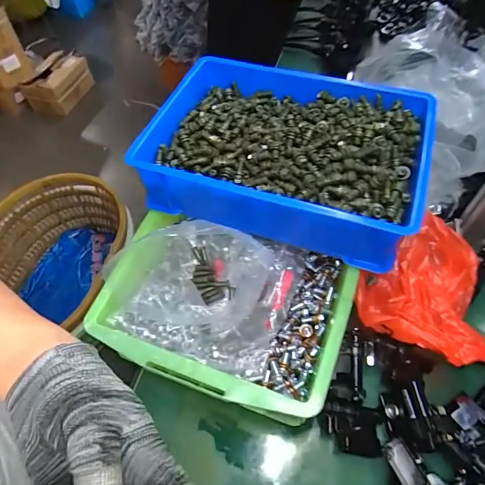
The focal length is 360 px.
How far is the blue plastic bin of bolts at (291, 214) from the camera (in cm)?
49.6
